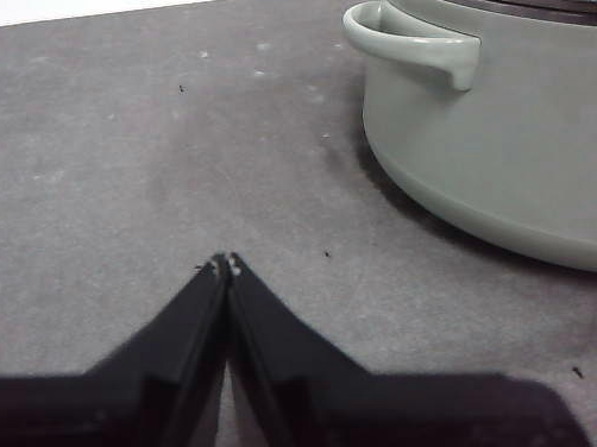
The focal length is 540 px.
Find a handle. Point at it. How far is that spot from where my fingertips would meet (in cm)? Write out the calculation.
Where the fingertips would meet: pixel (225, 271), depth ≈ 13.3 cm
Handle: pixel (447, 48), depth ≈ 23.9 cm
Ahead = object depth - fingertip depth = 23.9 - 13.3 = 10.6 cm
Right of the fingertips ≈ 9.8 cm
Down from the fingertips ≈ -7.7 cm
Distance = √(ahead² + right² + down²) = √(10.6² + 9.8² + (-7.7)²) = 16.4 cm
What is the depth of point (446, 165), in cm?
28.2
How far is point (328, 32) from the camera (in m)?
0.61
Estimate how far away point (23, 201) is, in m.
0.38
